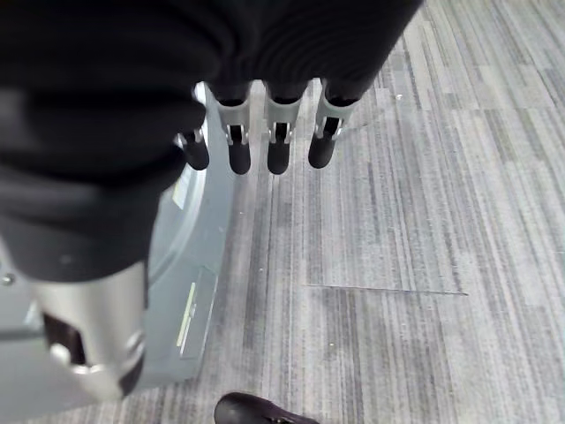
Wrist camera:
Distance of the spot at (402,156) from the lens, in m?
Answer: Its depth is about 0.624 meters.
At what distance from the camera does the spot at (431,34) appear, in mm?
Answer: The depth is 790 millimeters.
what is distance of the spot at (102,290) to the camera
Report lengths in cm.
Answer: The camera is 8.2 centimeters from the spot at (102,290).
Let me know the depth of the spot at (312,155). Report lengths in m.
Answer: Its depth is about 0.163 meters.
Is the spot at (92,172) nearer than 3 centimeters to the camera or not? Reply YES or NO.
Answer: NO
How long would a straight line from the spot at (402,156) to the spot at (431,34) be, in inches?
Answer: It's about 17.9 inches.
